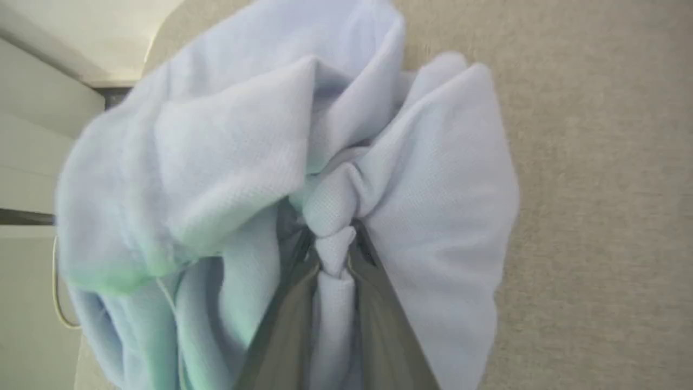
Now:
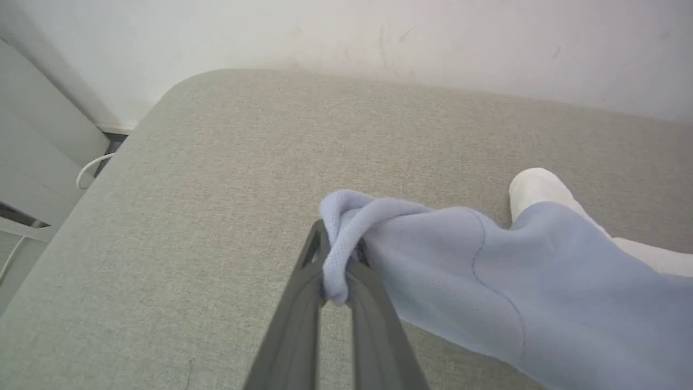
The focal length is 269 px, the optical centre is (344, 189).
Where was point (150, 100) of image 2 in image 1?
[146, 36]
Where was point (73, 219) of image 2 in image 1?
hidden
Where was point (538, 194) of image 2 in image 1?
out of view
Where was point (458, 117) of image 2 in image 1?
out of view
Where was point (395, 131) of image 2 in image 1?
[636, 125]
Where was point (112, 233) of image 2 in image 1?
hidden
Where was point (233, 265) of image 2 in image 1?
out of view
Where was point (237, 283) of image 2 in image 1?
out of view
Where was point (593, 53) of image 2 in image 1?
out of view
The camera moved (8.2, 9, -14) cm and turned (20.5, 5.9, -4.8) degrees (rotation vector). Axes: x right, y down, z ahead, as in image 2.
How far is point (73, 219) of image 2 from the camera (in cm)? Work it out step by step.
In image 1: hidden, so can't triangulate
Depth ≈ 25.6 cm
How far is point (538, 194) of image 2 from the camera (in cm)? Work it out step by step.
In image 1: out of view, so can't triangulate
Depth ≈ 19.4 cm
